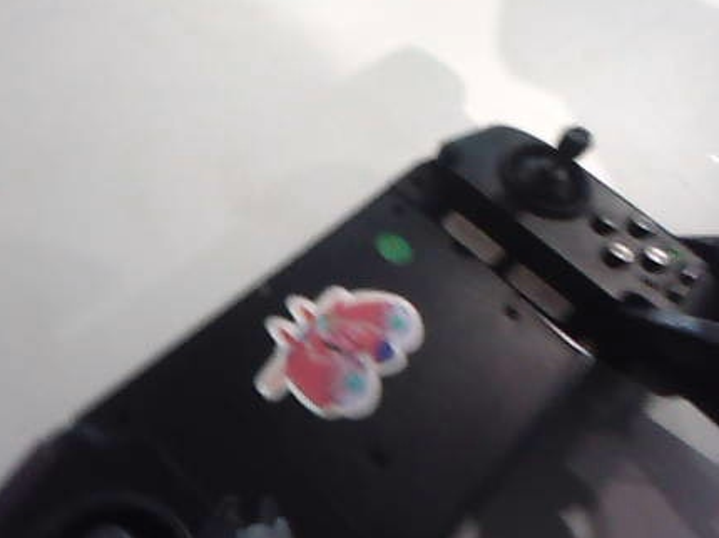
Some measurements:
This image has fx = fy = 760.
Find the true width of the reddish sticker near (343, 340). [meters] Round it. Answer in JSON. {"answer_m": 0.04}
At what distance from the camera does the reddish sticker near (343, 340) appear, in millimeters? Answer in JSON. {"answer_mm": 200}
